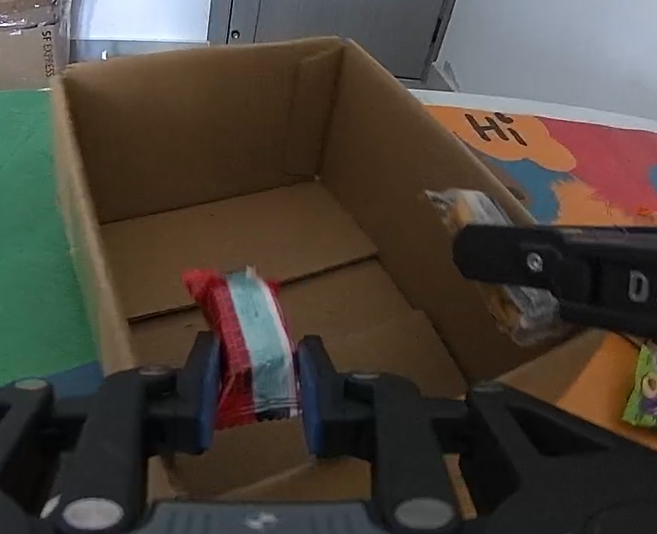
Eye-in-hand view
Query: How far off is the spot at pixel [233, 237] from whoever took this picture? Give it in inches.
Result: About 11.9in
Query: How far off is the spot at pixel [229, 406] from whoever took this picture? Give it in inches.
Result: About 5.5in
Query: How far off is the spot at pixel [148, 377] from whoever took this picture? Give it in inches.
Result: About 4.0in
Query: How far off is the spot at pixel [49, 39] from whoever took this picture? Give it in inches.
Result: About 51.9in
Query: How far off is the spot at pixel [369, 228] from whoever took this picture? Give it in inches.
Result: About 12.3in
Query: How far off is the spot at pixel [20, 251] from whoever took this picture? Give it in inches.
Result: About 10.7in
